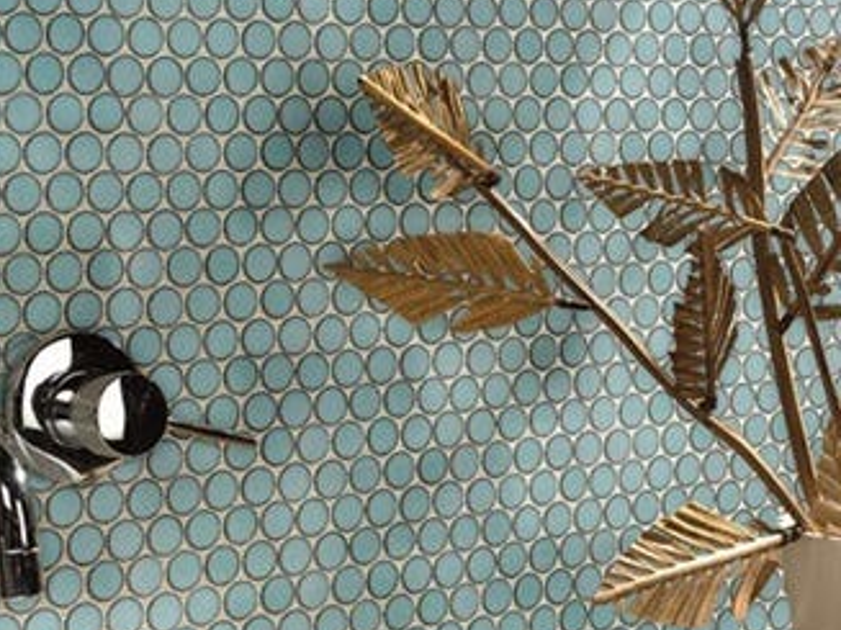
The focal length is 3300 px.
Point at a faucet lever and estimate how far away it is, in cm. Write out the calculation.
Position in the image: (91, 407)
Opposite edges: (11, 387), (253, 446)
Apparent size = sqrt((253 - 11)^2 + (446 - 387)^2) = 249 px
True size: about 12.2 cm
Depth = focal length * true size / apparent size = 3300 * 12.2 / 249 = 161.7 cm
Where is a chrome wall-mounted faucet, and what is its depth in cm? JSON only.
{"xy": [34, 435], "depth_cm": 162.6}
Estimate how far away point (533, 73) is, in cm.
182.2
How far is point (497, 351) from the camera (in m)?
1.809
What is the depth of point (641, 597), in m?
1.715
